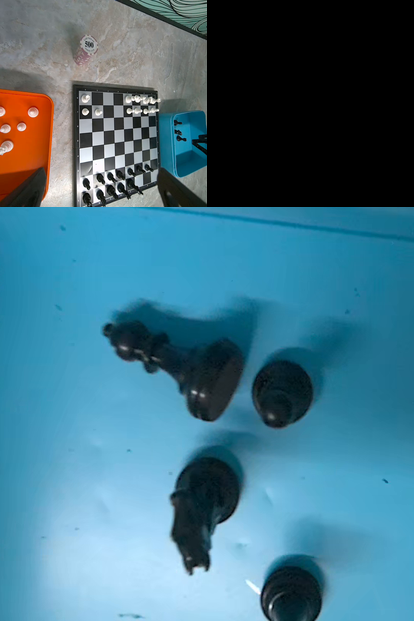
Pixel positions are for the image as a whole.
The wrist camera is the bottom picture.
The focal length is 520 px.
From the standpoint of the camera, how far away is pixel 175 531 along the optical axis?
0.399 feet

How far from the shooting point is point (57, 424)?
0.490ft

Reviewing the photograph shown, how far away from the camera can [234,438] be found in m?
0.141

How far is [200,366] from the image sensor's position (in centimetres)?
12.1

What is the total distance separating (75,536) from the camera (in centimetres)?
15.7

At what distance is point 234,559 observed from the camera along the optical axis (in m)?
0.149

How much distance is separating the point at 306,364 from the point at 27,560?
0.100 meters

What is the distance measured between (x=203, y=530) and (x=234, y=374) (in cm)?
3.6

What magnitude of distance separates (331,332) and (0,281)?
0.086 metres

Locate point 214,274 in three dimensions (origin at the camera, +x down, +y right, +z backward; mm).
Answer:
(-32, 3, -132)

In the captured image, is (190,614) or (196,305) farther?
(190,614)

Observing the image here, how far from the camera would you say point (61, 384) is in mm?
146

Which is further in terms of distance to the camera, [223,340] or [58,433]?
[58,433]

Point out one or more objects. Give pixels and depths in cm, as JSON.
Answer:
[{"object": "black rook", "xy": [289, 615], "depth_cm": 13.3}]

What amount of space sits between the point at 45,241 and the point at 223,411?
0.196 ft

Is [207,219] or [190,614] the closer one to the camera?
[207,219]

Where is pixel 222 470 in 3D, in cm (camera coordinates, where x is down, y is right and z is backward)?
(1.4, 0.5, -13.8)

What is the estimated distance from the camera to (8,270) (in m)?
0.142
